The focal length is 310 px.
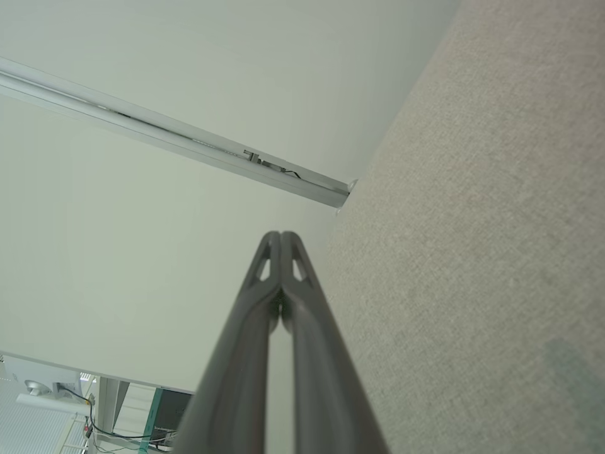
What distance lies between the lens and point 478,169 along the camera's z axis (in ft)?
0.703

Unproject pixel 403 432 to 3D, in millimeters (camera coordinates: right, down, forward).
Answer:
(65, 134, 203)

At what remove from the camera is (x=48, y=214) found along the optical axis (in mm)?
745

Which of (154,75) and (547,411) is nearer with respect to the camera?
(547,411)

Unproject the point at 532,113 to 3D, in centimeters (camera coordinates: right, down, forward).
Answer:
(13.7, -6.8, 18.8)

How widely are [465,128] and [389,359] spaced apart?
0.184 meters

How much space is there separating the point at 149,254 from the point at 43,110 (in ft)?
1.348

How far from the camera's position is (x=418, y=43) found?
0.584 meters

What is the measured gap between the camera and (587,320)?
0.134m

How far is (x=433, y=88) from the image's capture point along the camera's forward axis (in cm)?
31.1

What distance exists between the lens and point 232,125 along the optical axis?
0.657 metres

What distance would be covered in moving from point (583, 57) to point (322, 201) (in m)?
0.601

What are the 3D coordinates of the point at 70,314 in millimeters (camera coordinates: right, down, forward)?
(-755, 285, 949)

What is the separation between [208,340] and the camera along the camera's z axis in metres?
1.041

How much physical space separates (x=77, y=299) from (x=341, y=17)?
104.3cm

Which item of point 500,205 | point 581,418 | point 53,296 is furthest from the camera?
point 53,296

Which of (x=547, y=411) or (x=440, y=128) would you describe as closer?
(x=547, y=411)

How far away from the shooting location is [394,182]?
316 millimetres

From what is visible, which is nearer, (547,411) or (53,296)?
(547,411)

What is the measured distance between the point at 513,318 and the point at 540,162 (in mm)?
86

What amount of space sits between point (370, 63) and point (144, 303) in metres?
0.898

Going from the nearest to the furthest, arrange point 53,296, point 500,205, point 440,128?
1. point 500,205
2. point 440,128
3. point 53,296

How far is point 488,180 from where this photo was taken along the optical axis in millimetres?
203
